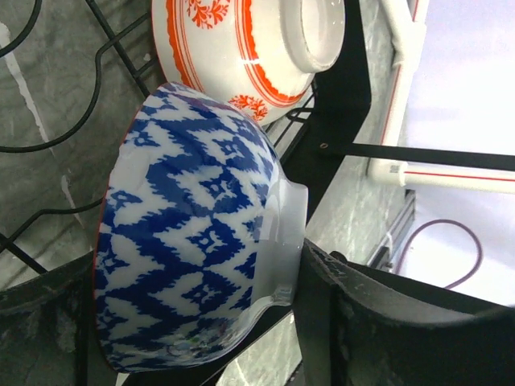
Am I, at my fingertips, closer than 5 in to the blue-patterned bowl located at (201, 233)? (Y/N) Y
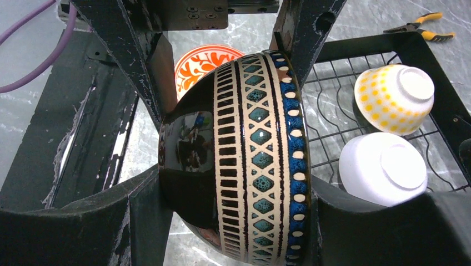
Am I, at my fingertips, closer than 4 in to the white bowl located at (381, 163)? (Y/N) N
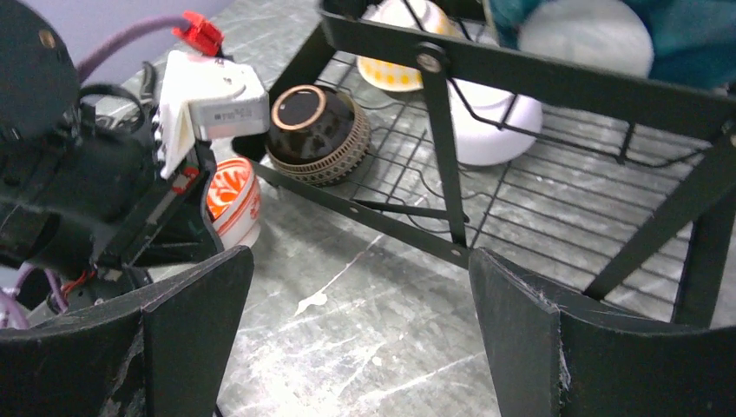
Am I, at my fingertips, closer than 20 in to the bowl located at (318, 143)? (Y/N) Y
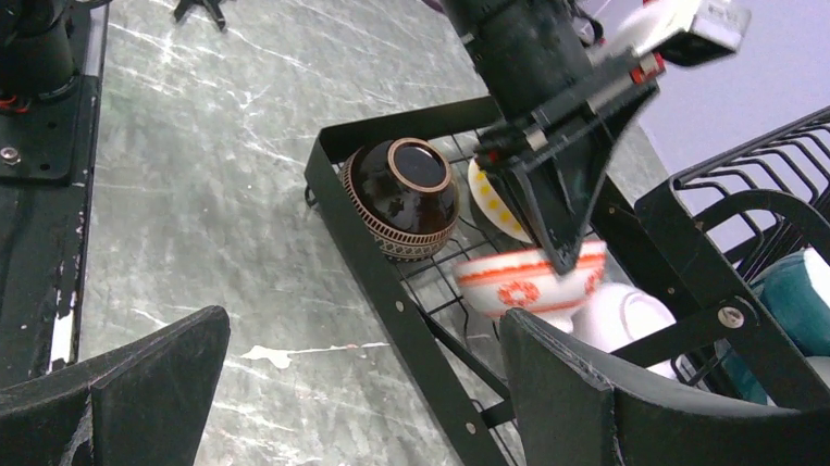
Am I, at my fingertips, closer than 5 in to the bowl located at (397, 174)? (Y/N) N
